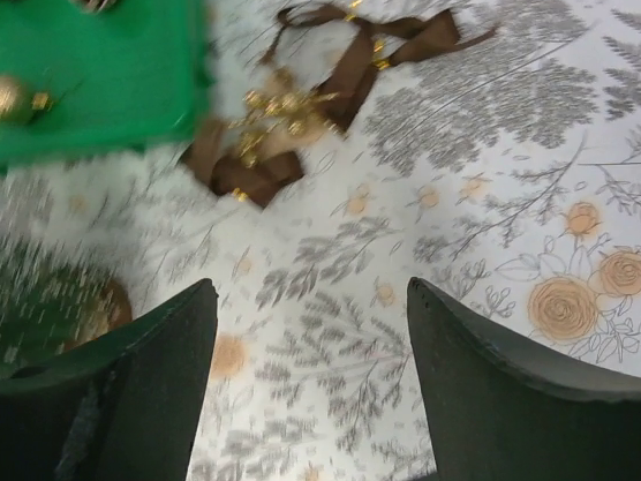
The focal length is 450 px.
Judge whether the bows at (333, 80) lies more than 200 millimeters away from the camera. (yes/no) yes
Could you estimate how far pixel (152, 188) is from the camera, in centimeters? 33.8
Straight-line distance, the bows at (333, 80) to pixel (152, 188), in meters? 0.157
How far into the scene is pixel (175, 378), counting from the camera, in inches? 4.1
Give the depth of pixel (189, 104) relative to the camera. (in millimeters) 270
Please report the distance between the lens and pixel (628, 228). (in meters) 0.271
